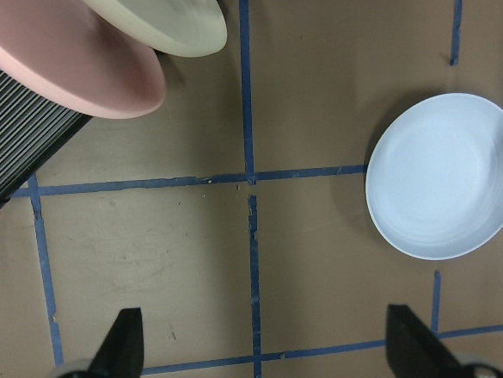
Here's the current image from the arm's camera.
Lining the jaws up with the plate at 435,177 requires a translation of 23.7 centimeters right and 1.4 centimeters up.
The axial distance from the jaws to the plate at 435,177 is 33.6 centimeters.
